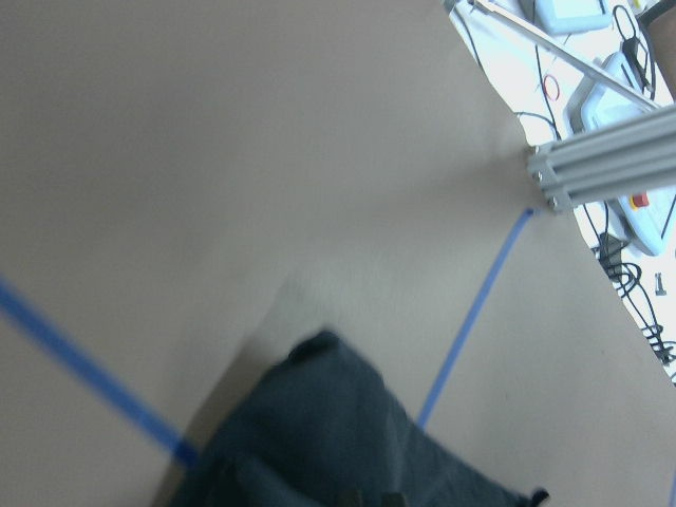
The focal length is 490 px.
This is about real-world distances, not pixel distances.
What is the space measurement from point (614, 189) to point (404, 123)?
0.21 meters

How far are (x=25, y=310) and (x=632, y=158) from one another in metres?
0.45

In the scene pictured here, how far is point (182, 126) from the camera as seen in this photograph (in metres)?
0.29

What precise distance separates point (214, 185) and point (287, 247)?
6.0cm

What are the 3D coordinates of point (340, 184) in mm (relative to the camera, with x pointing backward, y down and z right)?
(-349, -51, 1)

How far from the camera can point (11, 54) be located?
240 millimetres

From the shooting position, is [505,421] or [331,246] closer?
[331,246]

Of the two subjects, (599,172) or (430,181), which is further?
(599,172)

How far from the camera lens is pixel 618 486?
0.51 m

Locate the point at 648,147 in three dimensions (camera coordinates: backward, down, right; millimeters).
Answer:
(-400, -89, 252)

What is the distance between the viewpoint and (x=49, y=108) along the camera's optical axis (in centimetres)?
24.7

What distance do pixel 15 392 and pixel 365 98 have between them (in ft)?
0.95

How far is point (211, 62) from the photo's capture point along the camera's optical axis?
0.30 m

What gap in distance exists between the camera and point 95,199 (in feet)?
0.83

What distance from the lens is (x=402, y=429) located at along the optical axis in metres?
0.34

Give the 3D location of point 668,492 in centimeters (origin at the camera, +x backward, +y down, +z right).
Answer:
(-57.8, 28.1, 39.1)

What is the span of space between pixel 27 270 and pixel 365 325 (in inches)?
8.07

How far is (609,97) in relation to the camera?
78.9 centimetres

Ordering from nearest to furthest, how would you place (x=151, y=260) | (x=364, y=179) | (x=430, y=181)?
1. (x=151, y=260)
2. (x=364, y=179)
3. (x=430, y=181)

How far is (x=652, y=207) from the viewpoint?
32.67 inches

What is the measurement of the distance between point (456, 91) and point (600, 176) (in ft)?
0.49

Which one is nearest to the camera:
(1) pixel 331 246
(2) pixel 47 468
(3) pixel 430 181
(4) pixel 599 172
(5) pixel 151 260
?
(2) pixel 47 468

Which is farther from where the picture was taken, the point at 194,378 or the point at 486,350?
the point at 486,350
